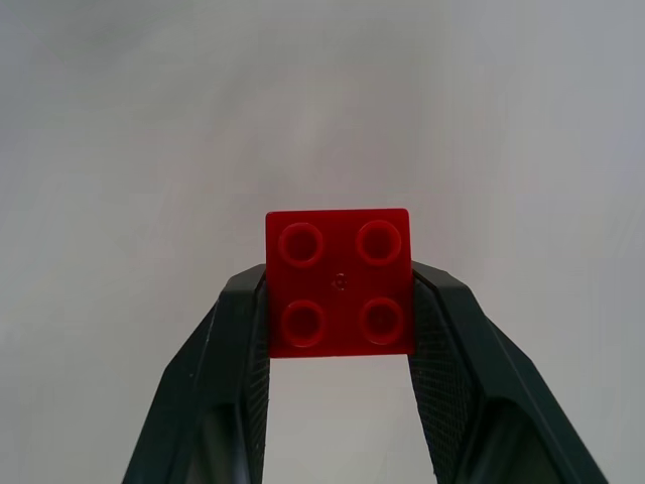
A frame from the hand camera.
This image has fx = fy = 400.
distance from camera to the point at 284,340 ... 8.3 centimetres.
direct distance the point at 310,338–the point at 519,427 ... 4.1 centimetres.
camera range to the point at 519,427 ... 5.6 centimetres.
